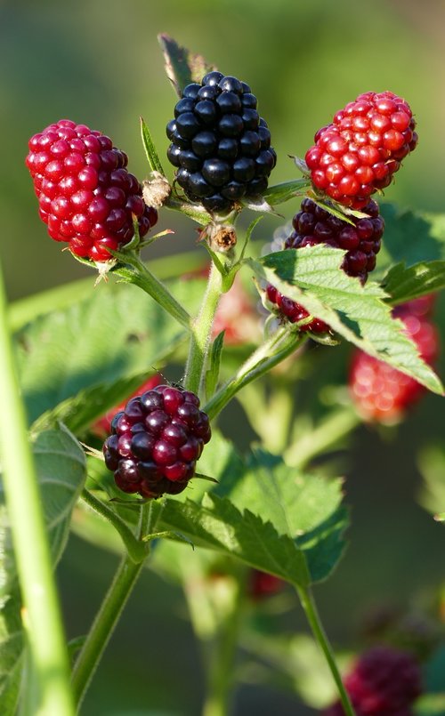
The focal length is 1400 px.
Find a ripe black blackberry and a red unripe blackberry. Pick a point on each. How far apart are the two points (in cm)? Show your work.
Ripe black blackberry: at (220, 142), depth ≈ 21.0 cm
Red unripe blackberry: at (86, 190), depth ≈ 21.2 cm
Gap in the image plane ≈ 2.1 cm
Depth gap = 21.2 − 21.0 = 0.2 cm
Distance = √(gap in the image plane² + depth gap²) = √(2.1² + 0.2²) = 2.1 cm
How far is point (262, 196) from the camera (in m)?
0.212
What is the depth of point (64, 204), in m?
0.213
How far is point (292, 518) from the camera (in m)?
0.258
